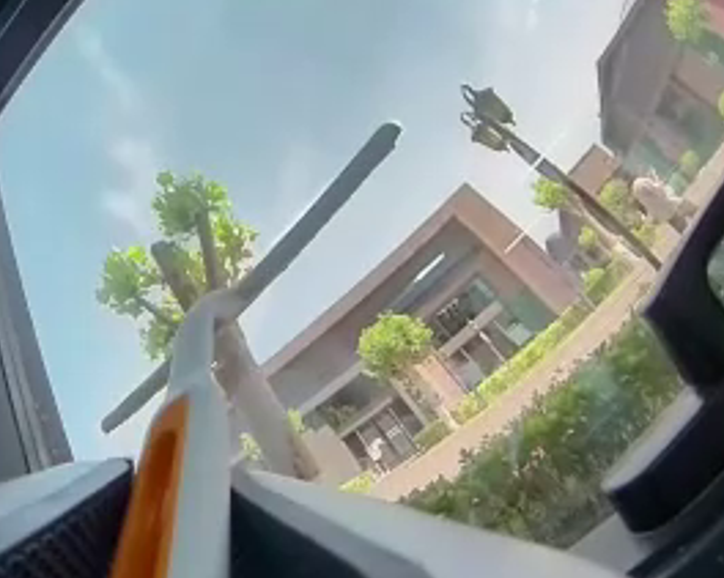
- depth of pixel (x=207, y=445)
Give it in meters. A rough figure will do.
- 0.09m
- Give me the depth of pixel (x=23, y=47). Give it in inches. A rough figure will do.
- 15in
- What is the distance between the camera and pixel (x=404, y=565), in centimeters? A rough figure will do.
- 6cm
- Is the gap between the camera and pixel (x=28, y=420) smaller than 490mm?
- yep
